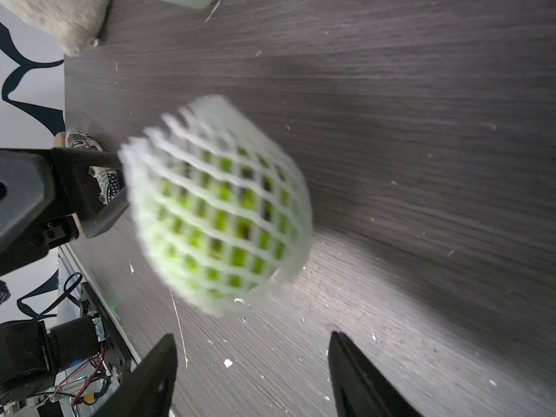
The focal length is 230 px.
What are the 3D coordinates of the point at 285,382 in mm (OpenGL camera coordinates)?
(4, -116, -167)

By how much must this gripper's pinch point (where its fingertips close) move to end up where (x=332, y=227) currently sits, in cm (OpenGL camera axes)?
(3.8, 4.1, -4.3)

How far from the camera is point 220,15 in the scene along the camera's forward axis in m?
0.170

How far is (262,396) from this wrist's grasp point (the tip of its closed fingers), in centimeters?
12.2

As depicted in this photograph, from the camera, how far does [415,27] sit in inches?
4.24

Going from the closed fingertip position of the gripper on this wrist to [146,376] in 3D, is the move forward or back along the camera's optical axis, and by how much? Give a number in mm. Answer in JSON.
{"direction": "back", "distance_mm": 28}

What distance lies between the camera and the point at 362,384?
0.071 meters

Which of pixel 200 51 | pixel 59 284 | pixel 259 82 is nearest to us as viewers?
pixel 259 82

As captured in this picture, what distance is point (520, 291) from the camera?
0.097 metres

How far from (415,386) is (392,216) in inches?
3.09

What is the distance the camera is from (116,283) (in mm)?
349

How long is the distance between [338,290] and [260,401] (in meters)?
0.118

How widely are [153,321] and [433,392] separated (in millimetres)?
290

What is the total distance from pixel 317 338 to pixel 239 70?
176mm

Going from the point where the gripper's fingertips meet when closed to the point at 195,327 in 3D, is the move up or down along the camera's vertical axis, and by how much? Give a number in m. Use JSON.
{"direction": "down", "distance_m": 0.060}

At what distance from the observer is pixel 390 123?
11.6 cm

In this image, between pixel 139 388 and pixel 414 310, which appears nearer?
pixel 139 388

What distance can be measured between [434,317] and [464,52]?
105mm

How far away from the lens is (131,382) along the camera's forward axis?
0.064 m

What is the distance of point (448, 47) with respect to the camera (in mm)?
102

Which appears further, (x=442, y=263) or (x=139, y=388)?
(x=442, y=263)

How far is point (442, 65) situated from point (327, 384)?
6.61 inches

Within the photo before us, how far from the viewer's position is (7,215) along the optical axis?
0.080m

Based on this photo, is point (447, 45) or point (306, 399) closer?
point (447, 45)

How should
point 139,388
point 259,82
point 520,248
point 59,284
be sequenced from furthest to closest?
1. point 59,284
2. point 259,82
3. point 520,248
4. point 139,388

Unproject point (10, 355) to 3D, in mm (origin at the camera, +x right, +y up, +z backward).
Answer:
(-341, -174, -266)

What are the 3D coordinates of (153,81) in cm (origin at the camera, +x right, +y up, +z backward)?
(-12.9, 12.2, -23.1)
